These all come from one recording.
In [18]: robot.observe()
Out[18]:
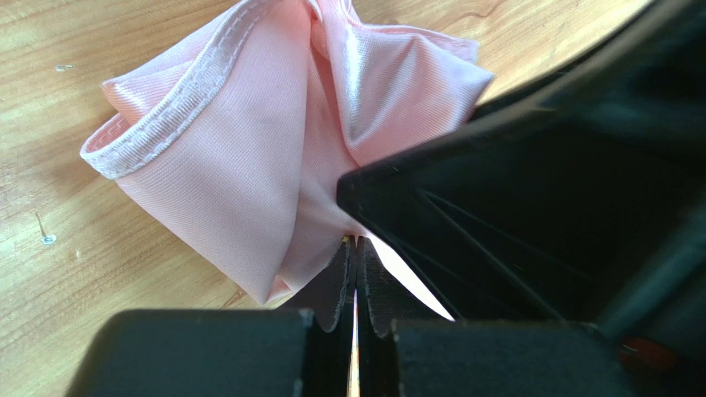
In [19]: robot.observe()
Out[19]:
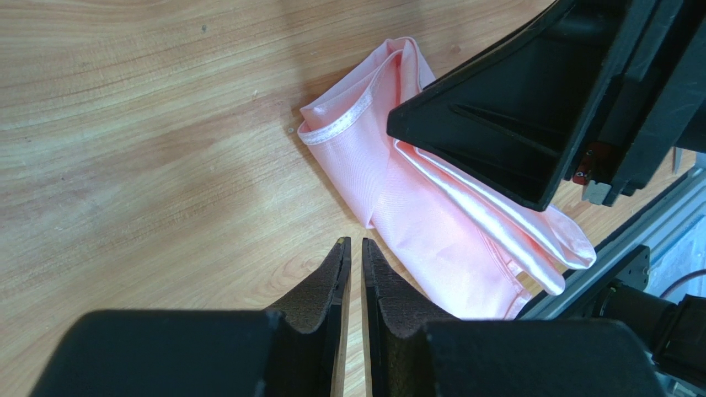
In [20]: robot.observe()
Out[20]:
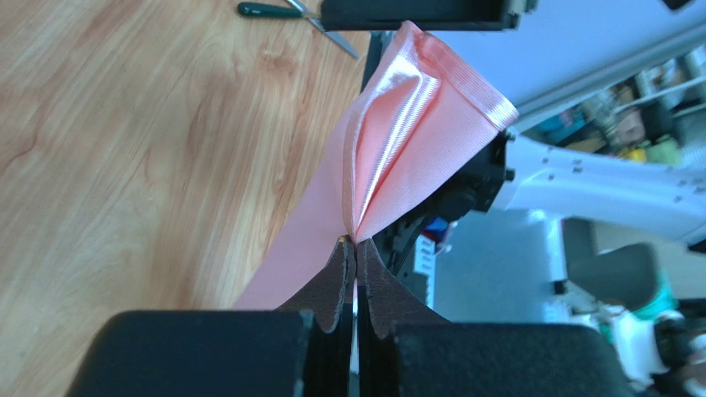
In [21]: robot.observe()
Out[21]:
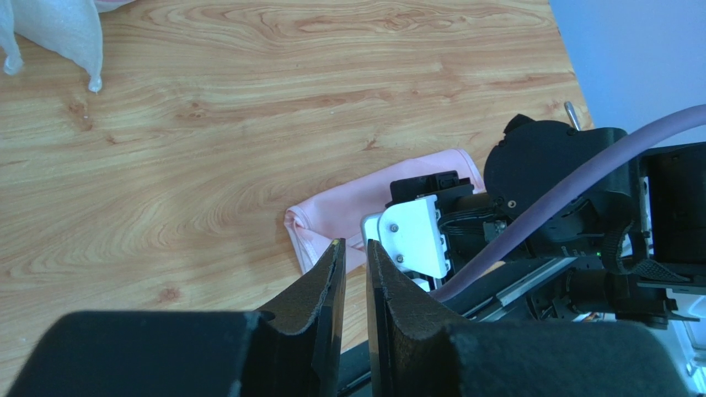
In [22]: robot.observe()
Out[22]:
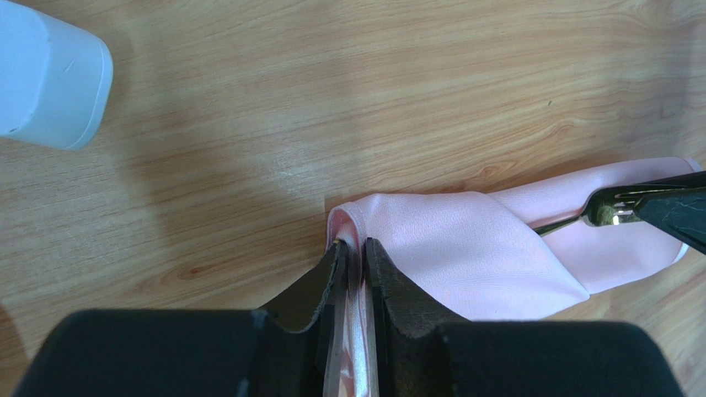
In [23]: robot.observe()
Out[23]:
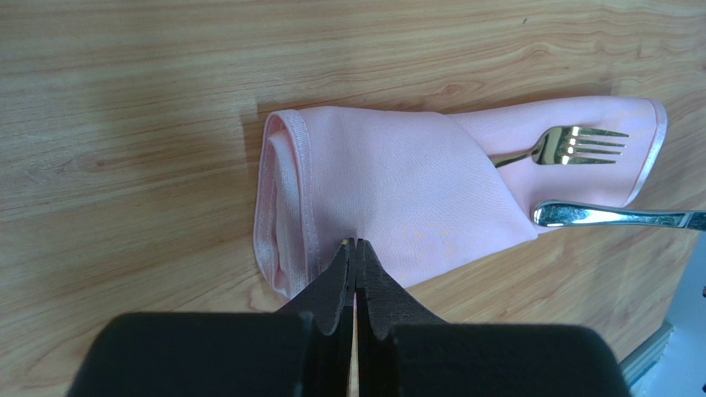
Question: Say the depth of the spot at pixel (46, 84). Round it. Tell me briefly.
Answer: Somewhere near 10 cm.

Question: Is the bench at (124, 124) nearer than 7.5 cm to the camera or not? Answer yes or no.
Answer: no

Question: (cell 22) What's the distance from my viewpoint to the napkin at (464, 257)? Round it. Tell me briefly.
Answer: Somewhere near 16 cm.

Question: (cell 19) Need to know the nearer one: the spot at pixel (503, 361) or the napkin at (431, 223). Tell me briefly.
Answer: The spot at pixel (503, 361), I think.

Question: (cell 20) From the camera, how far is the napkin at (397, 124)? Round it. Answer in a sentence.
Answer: That's 13 cm.

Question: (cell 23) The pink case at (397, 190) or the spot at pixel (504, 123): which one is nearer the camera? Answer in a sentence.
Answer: The pink case at (397, 190) is closer.

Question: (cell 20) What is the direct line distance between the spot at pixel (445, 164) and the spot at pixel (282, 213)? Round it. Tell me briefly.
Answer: Looks like 24 cm.

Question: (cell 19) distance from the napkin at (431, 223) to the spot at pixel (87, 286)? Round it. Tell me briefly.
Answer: Roughly 21 cm in a straight line.

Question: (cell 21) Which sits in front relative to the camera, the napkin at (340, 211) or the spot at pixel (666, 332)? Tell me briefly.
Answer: the napkin at (340, 211)

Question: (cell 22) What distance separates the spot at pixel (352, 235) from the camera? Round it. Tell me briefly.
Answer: Roughly 15 cm from the viewpoint.

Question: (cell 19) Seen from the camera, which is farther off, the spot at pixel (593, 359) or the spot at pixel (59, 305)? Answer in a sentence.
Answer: I think the spot at pixel (59, 305).

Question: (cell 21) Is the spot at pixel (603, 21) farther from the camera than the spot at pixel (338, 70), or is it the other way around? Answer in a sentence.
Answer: That's the spot at pixel (603, 21).

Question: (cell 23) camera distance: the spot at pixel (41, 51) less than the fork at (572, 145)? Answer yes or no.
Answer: yes

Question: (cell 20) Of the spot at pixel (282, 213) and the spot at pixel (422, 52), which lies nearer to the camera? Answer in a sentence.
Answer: The spot at pixel (422, 52) is closer to the camera.

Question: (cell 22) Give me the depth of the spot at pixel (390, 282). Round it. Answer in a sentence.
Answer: That's 10 cm.

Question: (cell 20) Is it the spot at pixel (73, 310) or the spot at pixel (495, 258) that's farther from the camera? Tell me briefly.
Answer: The spot at pixel (495, 258).

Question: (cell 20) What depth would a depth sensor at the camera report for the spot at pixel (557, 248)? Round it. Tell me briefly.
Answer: Roughly 79 cm from the viewpoint.

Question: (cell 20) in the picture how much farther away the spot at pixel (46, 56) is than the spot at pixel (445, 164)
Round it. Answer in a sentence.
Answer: The spot at pixel (46, 56) is farther by 11 cm.

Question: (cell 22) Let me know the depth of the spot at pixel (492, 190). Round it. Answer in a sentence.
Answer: I'd estimate 19 cm.

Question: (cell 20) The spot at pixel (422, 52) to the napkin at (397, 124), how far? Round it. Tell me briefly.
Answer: About 3 cm, straight-line.

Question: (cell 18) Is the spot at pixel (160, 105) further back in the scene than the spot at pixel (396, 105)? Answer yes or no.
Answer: no

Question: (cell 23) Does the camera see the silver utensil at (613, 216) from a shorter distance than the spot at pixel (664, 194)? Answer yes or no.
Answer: yes

